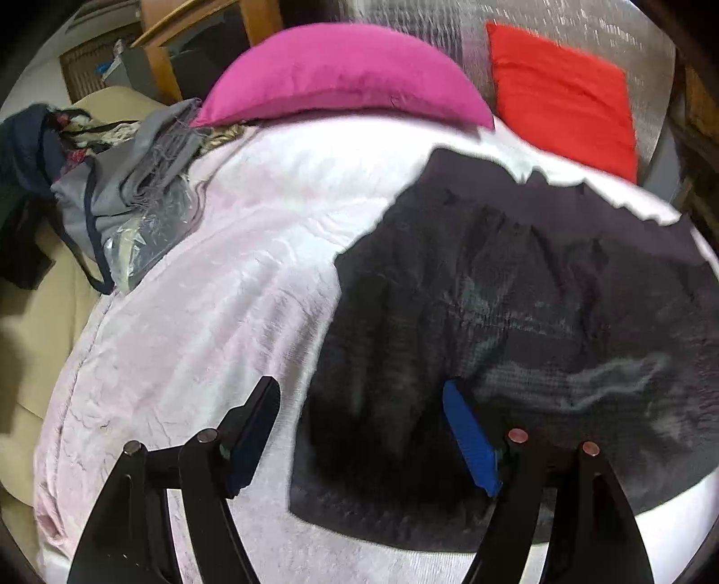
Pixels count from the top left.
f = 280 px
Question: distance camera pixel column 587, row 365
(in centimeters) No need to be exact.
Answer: About 10 centimeters

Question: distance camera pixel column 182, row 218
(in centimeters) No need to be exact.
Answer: About 32 centimeters

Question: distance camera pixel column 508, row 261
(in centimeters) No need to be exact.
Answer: About 15 centimeters

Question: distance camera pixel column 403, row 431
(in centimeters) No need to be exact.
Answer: About 11 centimeters

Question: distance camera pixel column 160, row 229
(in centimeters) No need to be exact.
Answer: About 29 centimeters

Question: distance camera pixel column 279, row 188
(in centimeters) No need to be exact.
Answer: About 33 centimeters

